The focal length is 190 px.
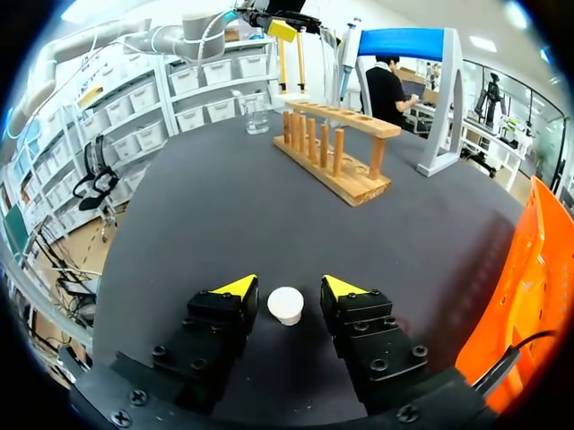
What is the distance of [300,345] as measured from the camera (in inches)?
3.96

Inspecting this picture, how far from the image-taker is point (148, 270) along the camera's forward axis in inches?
5.92

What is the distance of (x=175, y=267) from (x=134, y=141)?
6.592 ft

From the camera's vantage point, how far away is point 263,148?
36.2 cm

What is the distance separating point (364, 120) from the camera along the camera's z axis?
185mm

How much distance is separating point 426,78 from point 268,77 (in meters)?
3.84

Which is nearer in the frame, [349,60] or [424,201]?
[424,201]

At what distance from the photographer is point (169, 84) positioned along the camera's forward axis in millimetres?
1262

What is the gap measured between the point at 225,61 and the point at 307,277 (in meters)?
1.95

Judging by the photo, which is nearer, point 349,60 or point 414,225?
point 414,225

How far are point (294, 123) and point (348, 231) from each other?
0.20 m

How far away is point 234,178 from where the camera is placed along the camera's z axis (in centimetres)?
27.6

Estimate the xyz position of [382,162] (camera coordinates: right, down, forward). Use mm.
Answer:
(152, -77, 281)

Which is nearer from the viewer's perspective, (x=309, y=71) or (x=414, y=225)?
(x=414, y=225)

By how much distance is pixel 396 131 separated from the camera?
0.17m

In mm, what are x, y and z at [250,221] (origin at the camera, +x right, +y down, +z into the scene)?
(-43, 13, 199)

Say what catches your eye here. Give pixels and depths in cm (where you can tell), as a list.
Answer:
- stopper (285, 306): 10.0 cm
- pipette (348, 49)

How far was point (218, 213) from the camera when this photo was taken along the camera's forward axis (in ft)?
0.70
